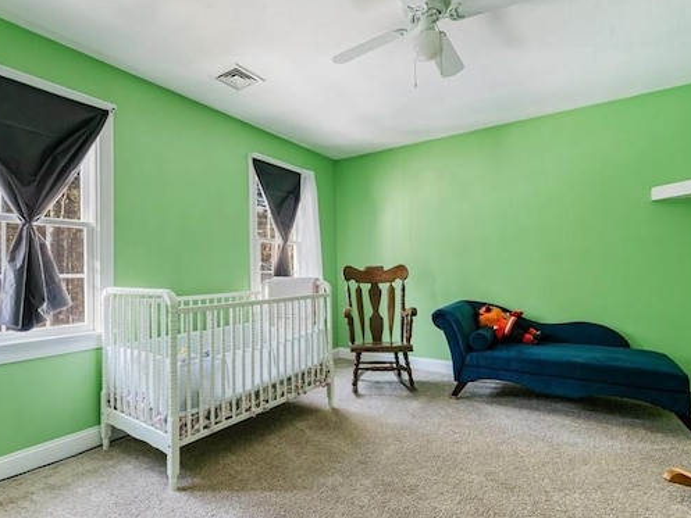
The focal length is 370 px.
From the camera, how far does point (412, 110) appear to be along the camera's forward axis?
3308 millimetres

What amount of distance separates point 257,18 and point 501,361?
2.82 metres

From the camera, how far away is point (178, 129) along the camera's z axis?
9.14ft

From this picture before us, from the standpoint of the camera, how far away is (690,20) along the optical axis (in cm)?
225

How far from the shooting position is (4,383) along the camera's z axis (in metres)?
1.81

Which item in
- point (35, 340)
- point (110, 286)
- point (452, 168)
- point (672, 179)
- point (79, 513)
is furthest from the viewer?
point (452, 168)

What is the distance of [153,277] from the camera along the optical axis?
254 centimetres

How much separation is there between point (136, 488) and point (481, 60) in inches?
126

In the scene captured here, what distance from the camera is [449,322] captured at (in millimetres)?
3127

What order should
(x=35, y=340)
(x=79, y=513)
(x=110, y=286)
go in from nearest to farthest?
(x=79, y=513)
(x=35, y=340)
(x=110, y=286)

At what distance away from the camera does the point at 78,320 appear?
219cm

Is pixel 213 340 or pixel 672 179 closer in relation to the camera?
pixel 213 340

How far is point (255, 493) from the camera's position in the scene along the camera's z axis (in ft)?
5.69

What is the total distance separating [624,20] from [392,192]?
2.38 metres

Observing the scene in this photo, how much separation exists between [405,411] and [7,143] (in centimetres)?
299

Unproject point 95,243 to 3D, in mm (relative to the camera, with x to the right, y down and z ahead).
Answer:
(-1571, -95, 2238)

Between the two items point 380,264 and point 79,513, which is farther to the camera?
point 380,264

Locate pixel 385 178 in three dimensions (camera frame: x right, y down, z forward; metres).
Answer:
(0.44, -0.91, 4.35)

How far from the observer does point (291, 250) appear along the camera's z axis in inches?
161

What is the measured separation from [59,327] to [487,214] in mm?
3618

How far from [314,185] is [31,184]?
106 inches

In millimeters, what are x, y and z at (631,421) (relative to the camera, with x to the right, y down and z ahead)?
(1975, 1135, 2722)

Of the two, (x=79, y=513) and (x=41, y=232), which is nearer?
(x=79, y=513)
